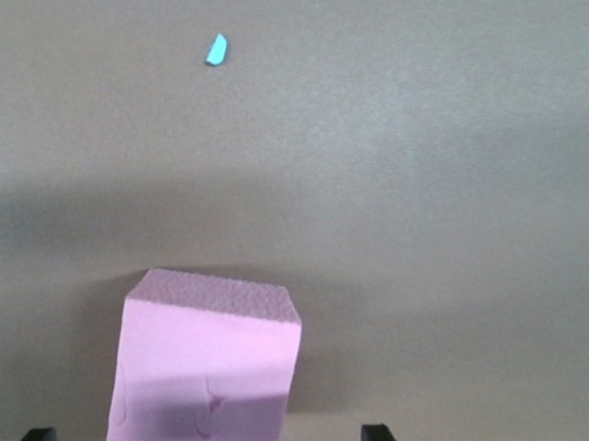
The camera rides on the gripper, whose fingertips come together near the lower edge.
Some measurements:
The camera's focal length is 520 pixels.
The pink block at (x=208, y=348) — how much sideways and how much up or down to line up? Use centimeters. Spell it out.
zero centimetres left / two centimetres up

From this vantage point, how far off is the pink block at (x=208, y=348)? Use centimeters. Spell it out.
eighteen centimetres

